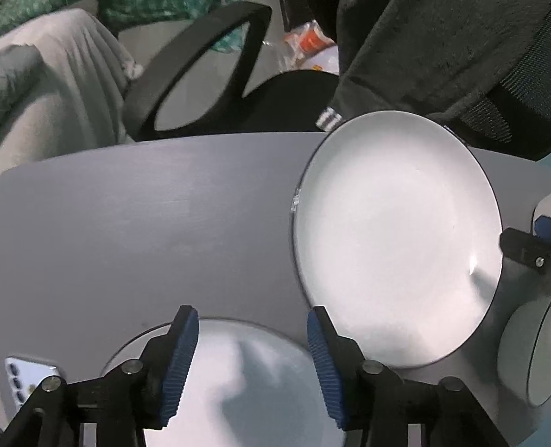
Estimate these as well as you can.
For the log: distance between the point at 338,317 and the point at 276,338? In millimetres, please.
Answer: 41 mm
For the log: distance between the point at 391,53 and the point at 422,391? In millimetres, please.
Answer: 434 mm
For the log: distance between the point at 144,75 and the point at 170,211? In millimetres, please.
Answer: 201 mm
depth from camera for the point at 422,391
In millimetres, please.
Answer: 64 mm
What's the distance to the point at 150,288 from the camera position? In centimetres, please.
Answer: 17.7 cm
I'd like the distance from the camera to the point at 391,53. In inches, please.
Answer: 13.6 in
